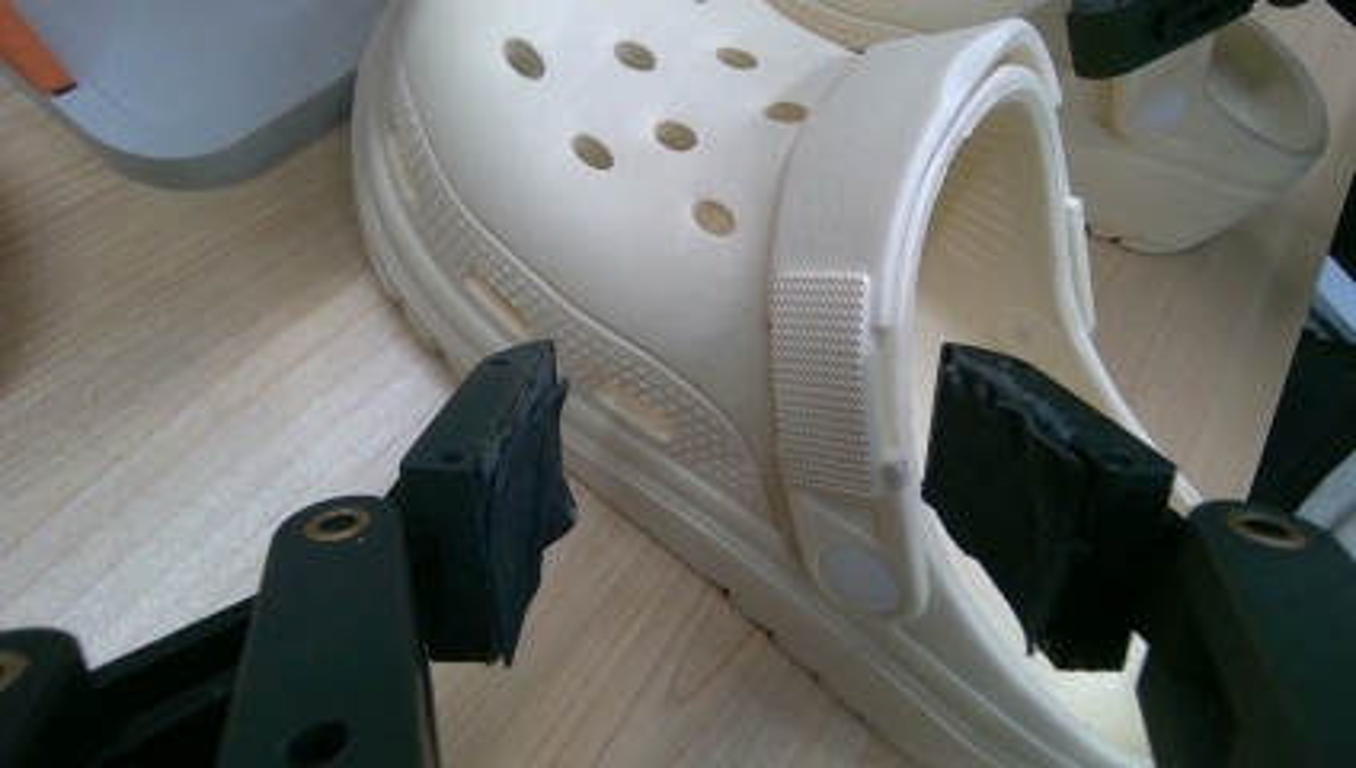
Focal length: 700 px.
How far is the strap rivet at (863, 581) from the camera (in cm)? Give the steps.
Actual span ≈ 1.6 cm
Opposite edges: (819, 559), (900, 599)
Span in the image = √((900 − 819)² + (599 − 559)²) = 90 px
Distance from the camera = focal length × actual span / span in the image = 700 × 1.6 / 90 = 12.4 cm
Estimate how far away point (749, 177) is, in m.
0.124
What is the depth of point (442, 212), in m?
0.141
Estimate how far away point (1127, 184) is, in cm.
25.3
